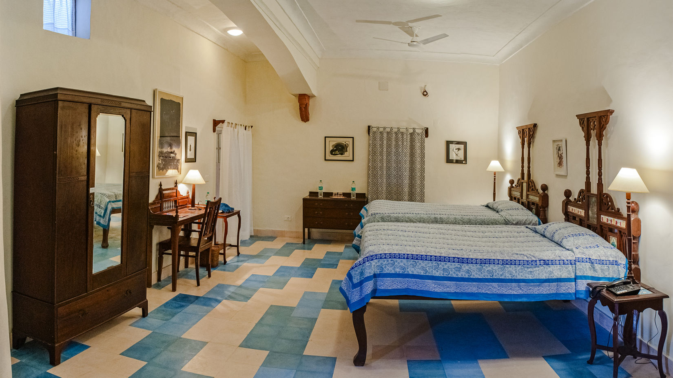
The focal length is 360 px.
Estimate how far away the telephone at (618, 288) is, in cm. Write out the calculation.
Edge pixels: (590, 290), (640, 287)
Physical size across the line of sight ≈ 35.5 cm
Apparent size = √((640 − 590)² + (290 − 287)²) = 50 px
Depth = focal length × physical size / apparent size = 360 × 35.5 / 50 = 255.6 cm
